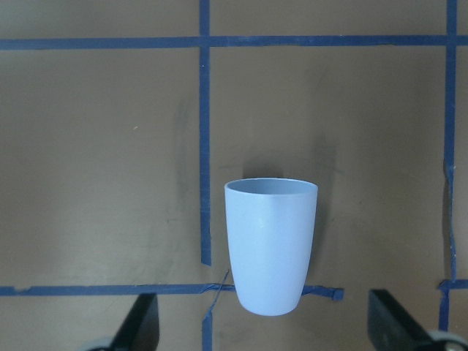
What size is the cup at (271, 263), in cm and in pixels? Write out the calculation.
Physical size ≈ 12.1 cm
Edge pixels: (271, 178), (271, 315)
Apparent size = 315 - 178 = 137 px
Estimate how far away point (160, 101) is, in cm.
32.2
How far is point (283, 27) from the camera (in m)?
0.318
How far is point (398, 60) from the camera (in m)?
0.321
